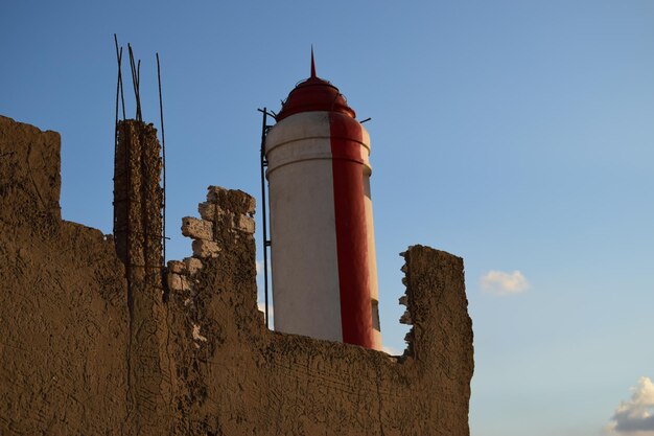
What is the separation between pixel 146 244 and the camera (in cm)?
666

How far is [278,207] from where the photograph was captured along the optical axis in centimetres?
1318

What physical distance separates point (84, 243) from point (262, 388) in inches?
67.1

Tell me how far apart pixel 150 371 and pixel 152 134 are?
1.74 metres

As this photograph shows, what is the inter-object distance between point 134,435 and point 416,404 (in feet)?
9.60

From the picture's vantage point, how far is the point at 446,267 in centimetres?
901

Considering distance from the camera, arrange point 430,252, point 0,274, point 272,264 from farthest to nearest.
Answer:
point 272,264, point 430,252, point 0,274

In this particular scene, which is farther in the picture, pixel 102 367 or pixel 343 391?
pixel 343 391

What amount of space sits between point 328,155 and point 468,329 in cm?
463

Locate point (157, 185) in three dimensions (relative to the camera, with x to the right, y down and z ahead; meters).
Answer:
(-1.19, -0.23, 6.92)

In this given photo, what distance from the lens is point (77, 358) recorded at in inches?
234

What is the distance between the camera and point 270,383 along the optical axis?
279 inches

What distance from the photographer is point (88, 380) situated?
235 inches

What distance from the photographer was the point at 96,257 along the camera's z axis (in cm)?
625

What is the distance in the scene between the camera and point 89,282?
6.17m

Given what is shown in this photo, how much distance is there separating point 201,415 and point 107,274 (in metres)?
1.15

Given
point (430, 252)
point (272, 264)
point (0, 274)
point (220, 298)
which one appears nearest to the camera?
point (0, 274)

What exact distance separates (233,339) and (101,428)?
1.28 meters

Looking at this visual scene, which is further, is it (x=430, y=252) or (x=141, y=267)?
(x=430, y=252)

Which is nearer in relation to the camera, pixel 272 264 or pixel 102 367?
pixel 102 367

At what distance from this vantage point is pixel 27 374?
18.6ft

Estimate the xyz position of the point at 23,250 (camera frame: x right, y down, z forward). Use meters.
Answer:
(-1.80, 0.19, 5.86)

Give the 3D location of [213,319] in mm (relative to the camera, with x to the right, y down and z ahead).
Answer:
(-789, 705, 6883)
